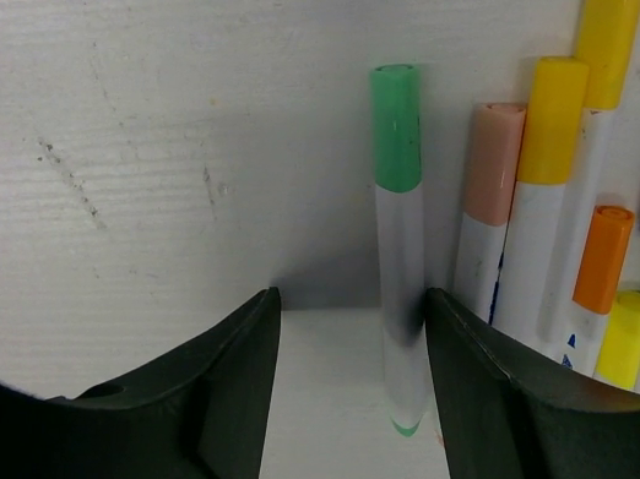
Planning a pinch grasp on the orange cap at (611, 223): how wide is it? A rough figure will do. Write numbers in words.
Answer: One centimetre
How much jaw opening does the green cap at (392, 82) require? A rough figure will do. Write numbers in words.
Answer: One centimetre
Okay, and how long is the orange cap at (611, 223)? A rough figure will do. Write numbers in words.
Answer: Three centimetres
What's the biggest dimension of the green cap at (392, 82)? A rough figure will do. Write numbers in words.
Answer: Three centimetres
Now find how far the orange cap at (611, 223) is from the pen group at (540, 250). A rough figure will do. Write numbers in words.
Answer: Two centimetres
